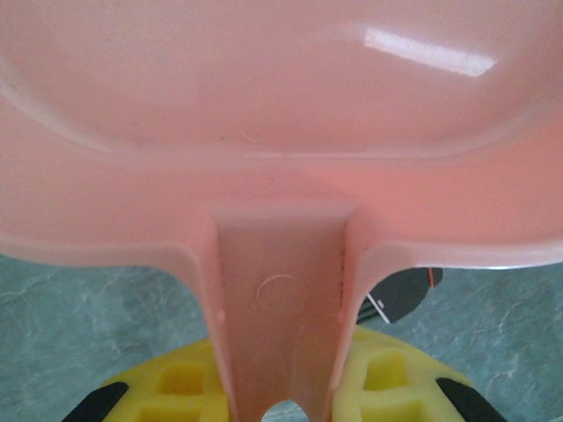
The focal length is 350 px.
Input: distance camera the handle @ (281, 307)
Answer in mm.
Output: Approximately 66 millimeters.
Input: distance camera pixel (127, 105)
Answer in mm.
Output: Approximately 73 millimeters.
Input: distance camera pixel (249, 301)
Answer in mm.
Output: Approximately 66 millimeters.
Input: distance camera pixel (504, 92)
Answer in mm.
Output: Approximately 69 millimeters.
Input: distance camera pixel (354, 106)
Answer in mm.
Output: Approximately 72 millimeters.
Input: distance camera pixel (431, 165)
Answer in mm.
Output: Approximately 69 millimeters.
